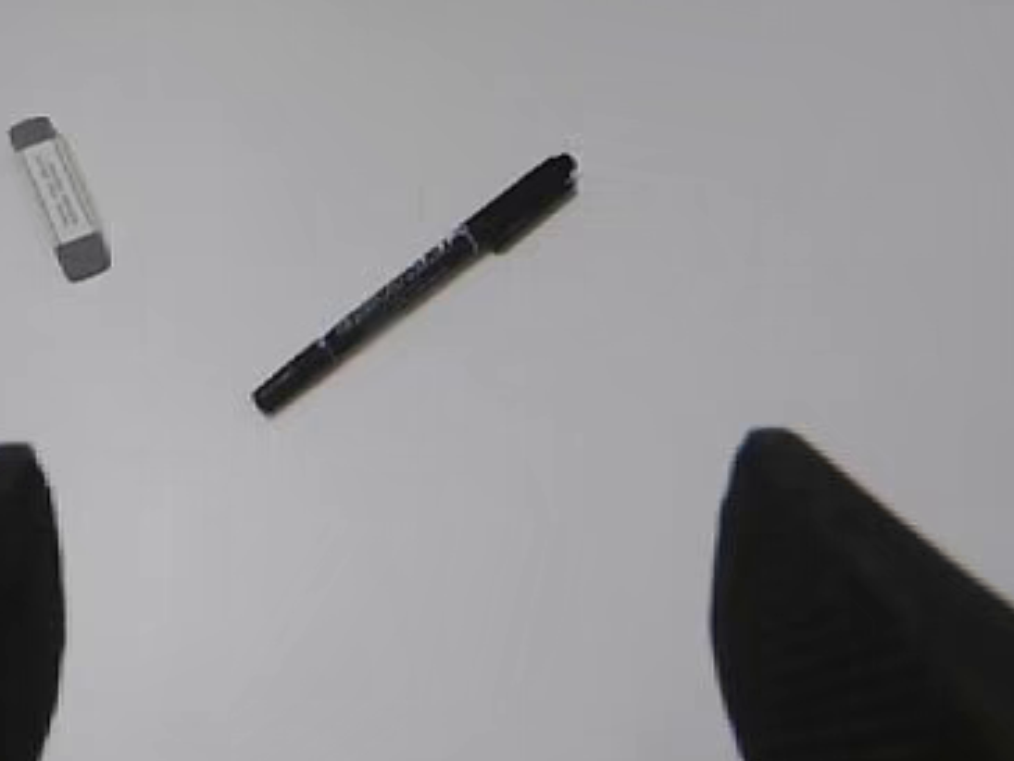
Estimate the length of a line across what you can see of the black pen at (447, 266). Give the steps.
Physical span ≈ 13.4 cm
Edges: (264, 411), (576, 165)
Apparent span = √((576 - 264)² + (411 - 165)²) = 397 px
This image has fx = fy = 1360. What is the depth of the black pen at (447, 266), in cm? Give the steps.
Distance from the camera = focal length · physical span / apparent span = 1360 · 13.4 / 397 = 45.9 cm
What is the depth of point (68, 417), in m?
0.421
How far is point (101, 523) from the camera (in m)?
0.400
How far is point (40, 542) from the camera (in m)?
0.113
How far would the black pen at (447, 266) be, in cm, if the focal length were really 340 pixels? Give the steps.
Distance from the camera = focal length · physical span / apparent span = 340 · 13.4 / 397 = 11.5 cm
